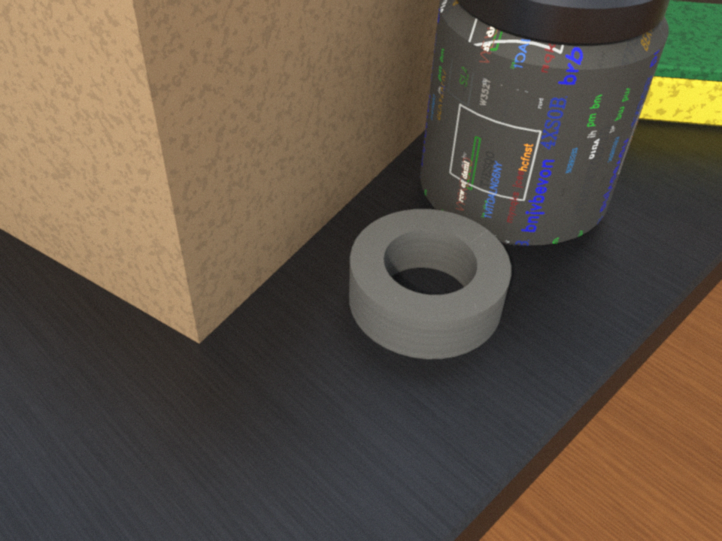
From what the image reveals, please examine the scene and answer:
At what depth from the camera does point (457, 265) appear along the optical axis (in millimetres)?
266

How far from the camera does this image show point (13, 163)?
242 mm

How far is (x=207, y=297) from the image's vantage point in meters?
0.238

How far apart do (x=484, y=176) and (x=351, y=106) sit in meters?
0.055

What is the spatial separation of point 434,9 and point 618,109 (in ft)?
0.306

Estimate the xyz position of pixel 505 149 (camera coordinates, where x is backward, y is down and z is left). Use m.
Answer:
(-0.249, -0.041, -0.049)

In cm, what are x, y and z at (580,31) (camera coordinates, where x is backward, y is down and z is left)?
(-21.9, -7.1, -6.6)

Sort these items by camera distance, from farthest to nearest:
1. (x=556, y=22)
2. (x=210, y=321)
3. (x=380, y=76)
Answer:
(x=380, y=76), (x=210, y=321), (x=556, y=22)

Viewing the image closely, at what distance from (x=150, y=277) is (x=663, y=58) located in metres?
0.249

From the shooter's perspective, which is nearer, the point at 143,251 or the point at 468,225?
the point at 143,251

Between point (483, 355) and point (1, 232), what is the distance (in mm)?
187

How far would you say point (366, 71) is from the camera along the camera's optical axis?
0.877 ft

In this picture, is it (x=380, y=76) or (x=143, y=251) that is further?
(x=380, y=76)

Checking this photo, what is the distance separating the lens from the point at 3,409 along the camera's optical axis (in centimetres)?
22.5

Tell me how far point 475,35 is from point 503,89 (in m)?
0.019

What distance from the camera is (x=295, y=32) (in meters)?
0.219

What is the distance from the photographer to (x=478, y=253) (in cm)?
25.3

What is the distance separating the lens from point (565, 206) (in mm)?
265

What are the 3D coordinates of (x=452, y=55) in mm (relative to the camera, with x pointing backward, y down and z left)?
(-245, -72, -31)

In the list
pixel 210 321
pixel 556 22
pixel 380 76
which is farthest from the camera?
pixel 380 76

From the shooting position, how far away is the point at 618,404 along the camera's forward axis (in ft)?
3.699

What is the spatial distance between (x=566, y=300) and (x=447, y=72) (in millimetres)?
92

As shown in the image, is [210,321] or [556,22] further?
[210,321]
